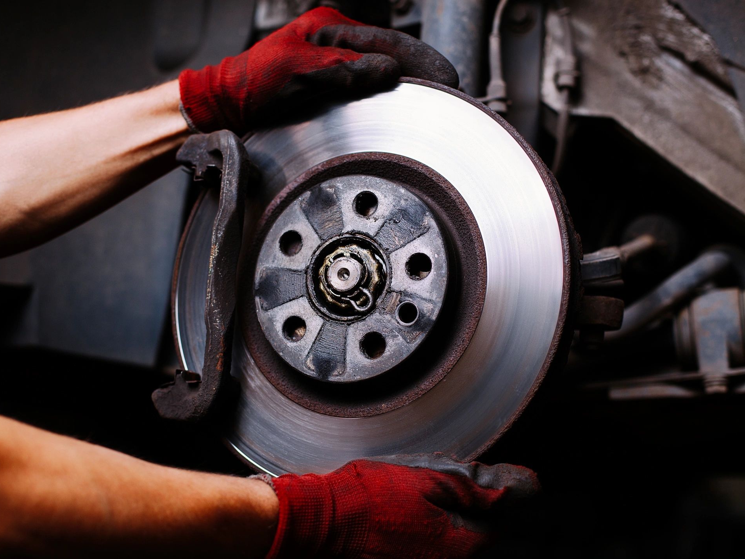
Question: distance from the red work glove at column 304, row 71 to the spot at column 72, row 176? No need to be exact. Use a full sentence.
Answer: The real-world distance between the red work glove at column 304, row 71 and the spot at column 72, row 176 is approximately 9 in.

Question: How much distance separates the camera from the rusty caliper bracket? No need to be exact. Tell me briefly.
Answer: The depth of the rusty caliper bracket is 25 in.

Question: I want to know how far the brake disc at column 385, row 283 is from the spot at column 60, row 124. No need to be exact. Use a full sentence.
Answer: Measured point to point, the brake disc at column 385, row 283 and the spot at column 60, row 124 are 13 in apart.

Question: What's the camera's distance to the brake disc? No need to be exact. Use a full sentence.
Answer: In camera coordinates, the brake disc has a depth of 25 in.

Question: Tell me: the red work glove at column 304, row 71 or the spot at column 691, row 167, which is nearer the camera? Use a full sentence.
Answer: When the red work glove at column 304, row 71 and the spot at column 691, row 167 are compared by distance to the camera, the closer is the red work glove at column 304, row 71.

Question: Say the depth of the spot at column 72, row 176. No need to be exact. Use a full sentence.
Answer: The distance between the lens and the spot at column 72, row 176 is 30 in.

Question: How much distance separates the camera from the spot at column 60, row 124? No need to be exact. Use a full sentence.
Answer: The distance between the lens and the spot at column 60, row 124 is 30 in.

